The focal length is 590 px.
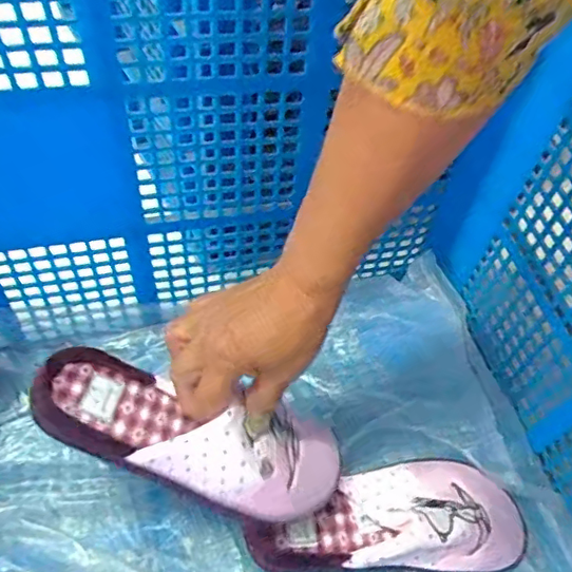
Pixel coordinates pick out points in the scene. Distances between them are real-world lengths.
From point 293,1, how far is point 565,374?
378mm

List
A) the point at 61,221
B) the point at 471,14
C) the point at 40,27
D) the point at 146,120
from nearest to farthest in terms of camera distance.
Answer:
the point at 471,14
the point at 40,27
the point at 146,120
the point at 61,221

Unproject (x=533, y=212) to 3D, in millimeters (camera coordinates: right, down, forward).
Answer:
(221, -66, 526)

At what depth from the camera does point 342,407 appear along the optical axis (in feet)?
1.937

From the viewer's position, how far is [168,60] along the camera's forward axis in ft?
1.376

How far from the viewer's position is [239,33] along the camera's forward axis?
415 mm

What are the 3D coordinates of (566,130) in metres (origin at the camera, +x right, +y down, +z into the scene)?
(0.225, -0.125, 0.474)

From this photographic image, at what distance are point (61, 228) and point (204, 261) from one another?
0.139m

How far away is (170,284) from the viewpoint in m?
0.605

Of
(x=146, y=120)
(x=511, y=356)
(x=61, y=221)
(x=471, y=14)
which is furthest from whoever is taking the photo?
(x=511, y=356)

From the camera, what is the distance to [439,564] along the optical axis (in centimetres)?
49.3

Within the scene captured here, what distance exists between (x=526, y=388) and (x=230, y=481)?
12.58 inches

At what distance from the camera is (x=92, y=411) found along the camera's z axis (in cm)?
43.0

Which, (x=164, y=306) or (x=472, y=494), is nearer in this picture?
(x=472, y=494)

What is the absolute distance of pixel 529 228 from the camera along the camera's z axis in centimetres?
53.5

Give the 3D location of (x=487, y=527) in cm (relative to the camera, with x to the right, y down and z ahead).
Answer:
(16.8, 20.2, 49.3)

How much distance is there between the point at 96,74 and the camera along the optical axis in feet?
1.367

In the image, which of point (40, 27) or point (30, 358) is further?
point (30, 358)

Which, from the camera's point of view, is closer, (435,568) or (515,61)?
(515,61)

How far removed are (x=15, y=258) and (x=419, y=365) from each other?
0.416 metres

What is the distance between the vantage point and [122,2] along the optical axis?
1.235 feet

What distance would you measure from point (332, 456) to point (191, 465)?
0.127m

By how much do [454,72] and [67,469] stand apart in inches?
18.35
